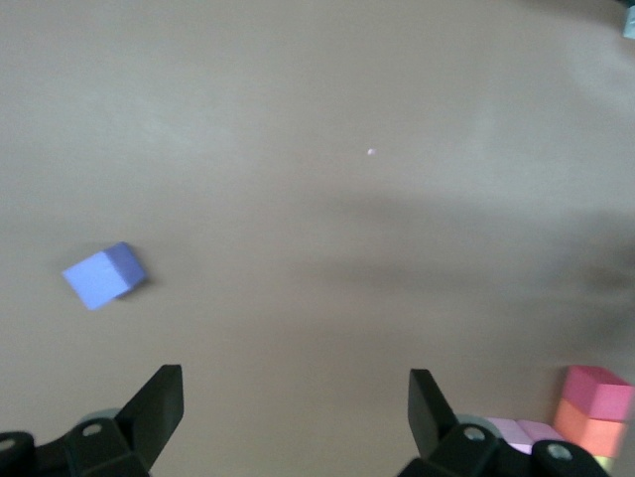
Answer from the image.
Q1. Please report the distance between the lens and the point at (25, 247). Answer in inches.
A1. Around 20.6 inches.

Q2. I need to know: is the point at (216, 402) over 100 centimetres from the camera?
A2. no

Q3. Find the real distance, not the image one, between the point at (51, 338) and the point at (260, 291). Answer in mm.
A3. Just about 310 millimetres.

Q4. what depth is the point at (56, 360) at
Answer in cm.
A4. 55.9 centimetres, roughly.

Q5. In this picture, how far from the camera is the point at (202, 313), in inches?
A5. Somewhere near 22.3 inches.

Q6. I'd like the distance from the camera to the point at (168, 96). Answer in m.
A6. Roughly 0.505 metres from the viewpoint.

